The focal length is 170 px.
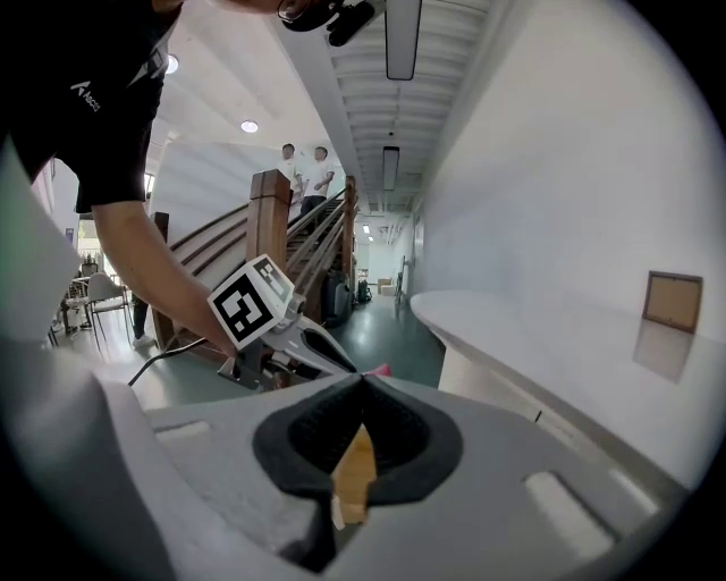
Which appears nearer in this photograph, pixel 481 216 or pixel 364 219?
pixel 481 216

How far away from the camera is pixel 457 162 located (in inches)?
53.02

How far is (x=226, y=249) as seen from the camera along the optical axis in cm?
197.7

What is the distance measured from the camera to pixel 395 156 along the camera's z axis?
196.0cm

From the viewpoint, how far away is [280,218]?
855 millimetres

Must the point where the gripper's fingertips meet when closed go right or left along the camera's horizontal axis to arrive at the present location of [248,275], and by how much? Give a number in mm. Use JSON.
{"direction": "left", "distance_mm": 104}

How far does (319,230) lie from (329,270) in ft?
2.816

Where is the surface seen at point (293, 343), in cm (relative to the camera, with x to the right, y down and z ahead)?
(-8.2, 6.6, 18.7)

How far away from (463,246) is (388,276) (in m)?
2.901

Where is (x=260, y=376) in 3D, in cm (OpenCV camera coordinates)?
(-12.5, 10.9, 17.6)

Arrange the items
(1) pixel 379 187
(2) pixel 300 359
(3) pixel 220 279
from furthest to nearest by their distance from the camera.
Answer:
(1) pixel 379 187 > (3) pixel 220 279 > (2) pixel 300 359

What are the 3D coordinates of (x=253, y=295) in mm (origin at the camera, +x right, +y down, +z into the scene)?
(-107, 8, 150)

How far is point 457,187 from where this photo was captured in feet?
4.651

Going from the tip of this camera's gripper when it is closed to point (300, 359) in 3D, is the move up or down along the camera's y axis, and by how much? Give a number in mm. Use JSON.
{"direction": "down", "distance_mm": 29}

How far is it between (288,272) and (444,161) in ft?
7.227

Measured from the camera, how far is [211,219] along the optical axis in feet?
5.788

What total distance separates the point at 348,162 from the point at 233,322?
315.0cm

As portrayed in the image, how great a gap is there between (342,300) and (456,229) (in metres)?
1.777

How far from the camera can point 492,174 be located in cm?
83.0

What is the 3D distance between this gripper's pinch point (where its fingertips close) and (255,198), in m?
1.029

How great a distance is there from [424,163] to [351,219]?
5.499 feet

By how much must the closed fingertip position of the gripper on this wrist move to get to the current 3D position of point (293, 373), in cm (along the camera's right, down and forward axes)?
(-7.7, 5.2, 7.8)

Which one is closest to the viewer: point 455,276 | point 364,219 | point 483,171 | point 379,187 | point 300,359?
point 300,359

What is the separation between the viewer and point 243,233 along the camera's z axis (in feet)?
7.421

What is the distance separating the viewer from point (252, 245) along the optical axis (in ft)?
2.664

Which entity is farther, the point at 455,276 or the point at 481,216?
the point at 455,276

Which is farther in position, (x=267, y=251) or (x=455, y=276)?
(x=455, y=276)
